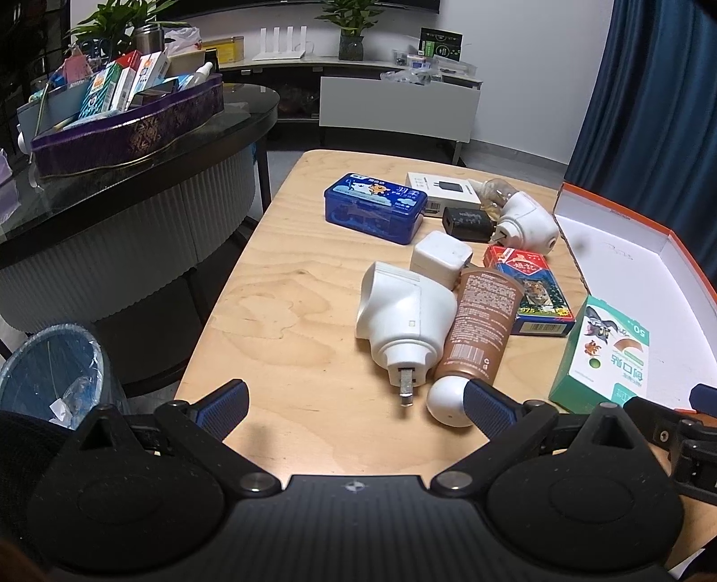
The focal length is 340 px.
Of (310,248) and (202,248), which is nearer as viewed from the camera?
(310,248)

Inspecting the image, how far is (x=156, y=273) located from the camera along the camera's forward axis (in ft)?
1.395

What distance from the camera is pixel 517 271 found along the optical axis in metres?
0.260

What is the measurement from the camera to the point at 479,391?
121mm

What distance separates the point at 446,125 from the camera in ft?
3.770

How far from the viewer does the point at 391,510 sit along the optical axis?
0.051m

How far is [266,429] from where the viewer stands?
0.177 meters

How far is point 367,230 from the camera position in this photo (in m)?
0.314

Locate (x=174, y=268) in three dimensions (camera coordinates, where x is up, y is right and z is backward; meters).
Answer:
(0.058, -0.280, -0.451)

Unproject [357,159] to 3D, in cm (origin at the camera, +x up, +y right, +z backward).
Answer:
(21.3, -0.2, -45.3)

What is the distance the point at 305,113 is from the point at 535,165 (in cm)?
133.7

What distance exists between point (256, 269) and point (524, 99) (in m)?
1.827

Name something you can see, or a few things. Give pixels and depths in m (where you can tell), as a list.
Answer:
- pale plywood table [291,323]: 0.234 m
- black adapter [466,224]: 0.314 m
- bronze tube [477,334]: 0.192 m
- blue mesh bin [49,372]

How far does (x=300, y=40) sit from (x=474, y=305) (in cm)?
164.4

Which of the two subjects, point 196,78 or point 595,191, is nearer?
point 196,78

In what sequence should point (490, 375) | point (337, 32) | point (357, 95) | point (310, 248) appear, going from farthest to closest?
point (337, 32) → point (357, 95) → point (310, 248) → point (490, 375)

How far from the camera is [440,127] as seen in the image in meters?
1.156

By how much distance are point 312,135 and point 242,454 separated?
5.560ft
